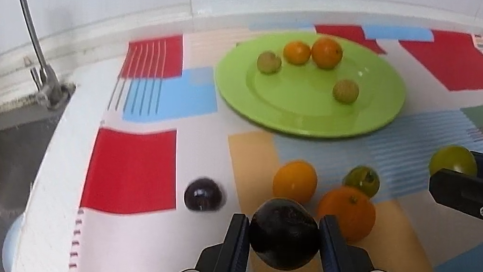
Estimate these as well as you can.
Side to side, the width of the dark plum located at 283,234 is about 2.8 centimetres.
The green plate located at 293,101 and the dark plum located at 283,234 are 22.0 centimetres apart.
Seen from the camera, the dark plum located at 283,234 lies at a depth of 10.3 centimetres.
